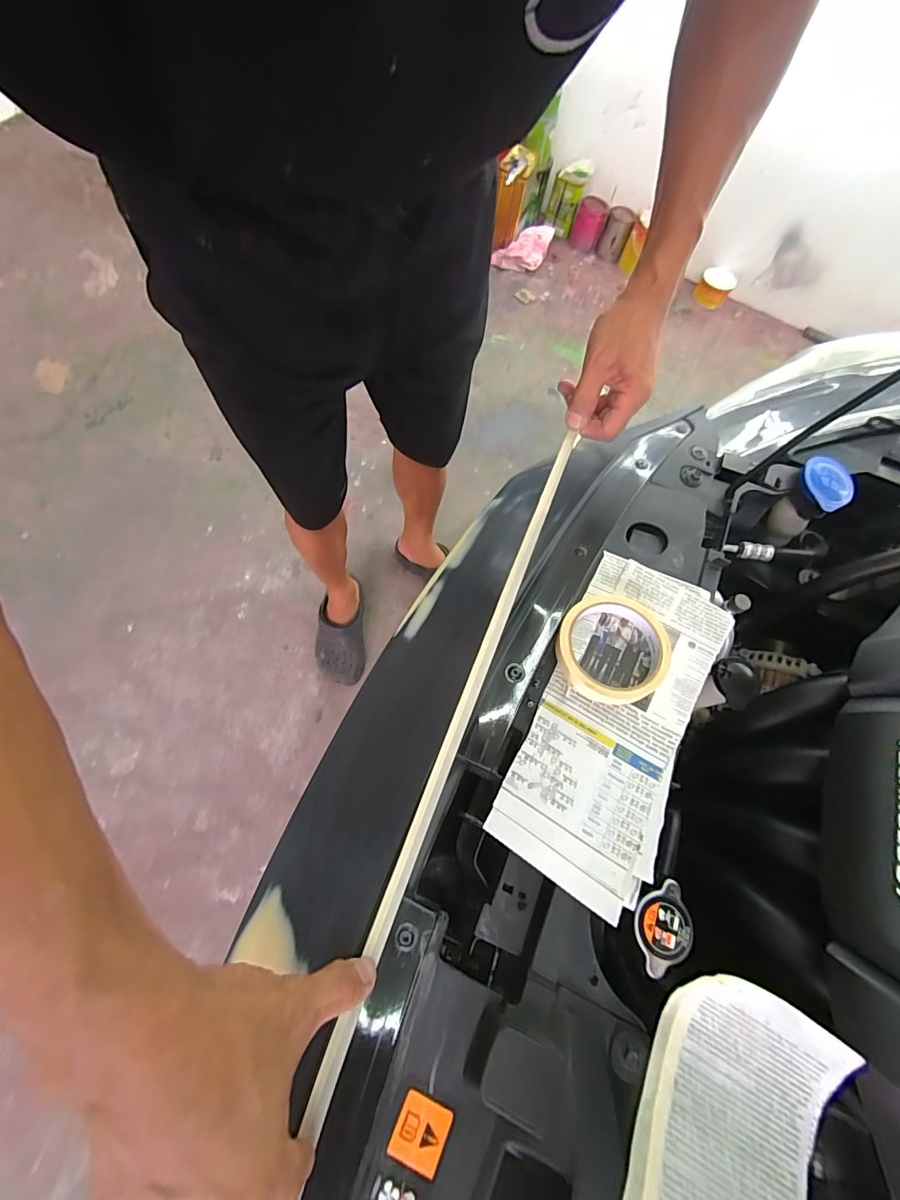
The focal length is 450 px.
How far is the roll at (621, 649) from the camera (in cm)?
39.4
